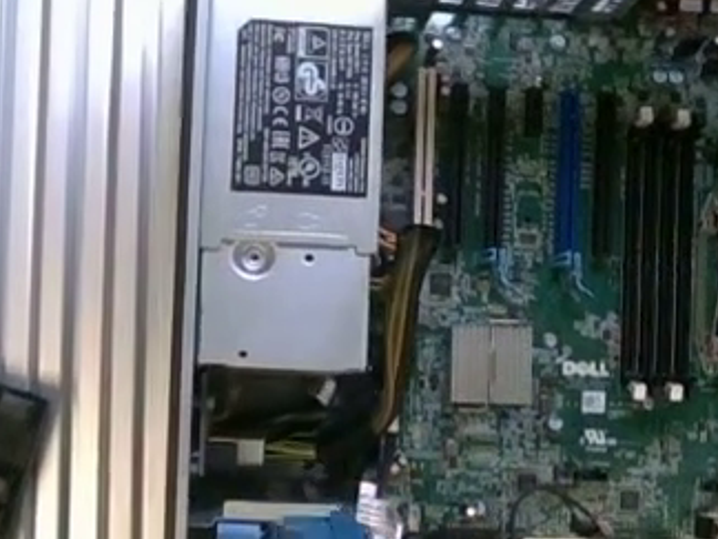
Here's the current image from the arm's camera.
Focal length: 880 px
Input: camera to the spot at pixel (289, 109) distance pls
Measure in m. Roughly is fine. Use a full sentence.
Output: Looking through the camera, the spot at pixel (289, 109) is about 0.33 m away.
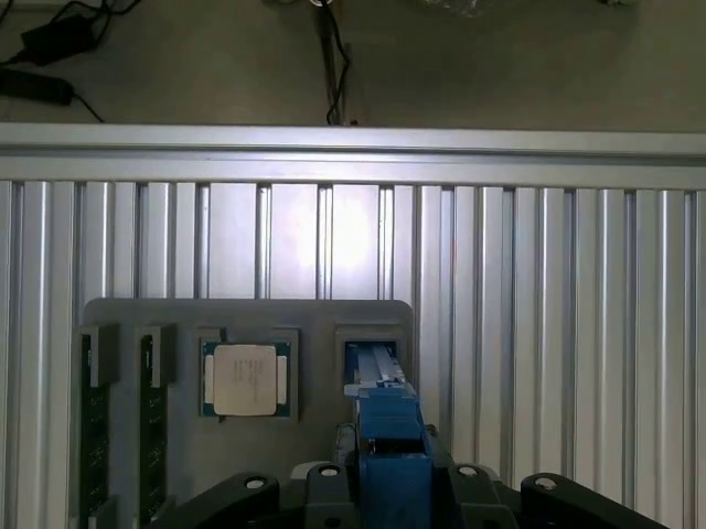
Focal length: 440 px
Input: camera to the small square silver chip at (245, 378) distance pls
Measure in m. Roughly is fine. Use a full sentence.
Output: Looking through the camera, the small square silver chip at (245, 378) is about 0.25 m away.
